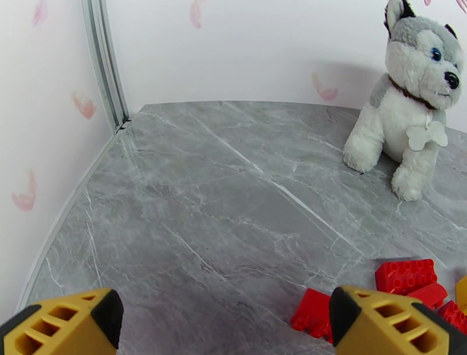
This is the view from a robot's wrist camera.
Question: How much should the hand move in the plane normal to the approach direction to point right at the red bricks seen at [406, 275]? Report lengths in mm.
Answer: 152 millimetres to the right, 56 millimetres down

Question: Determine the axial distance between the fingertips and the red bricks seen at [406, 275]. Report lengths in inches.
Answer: 1.6 inches

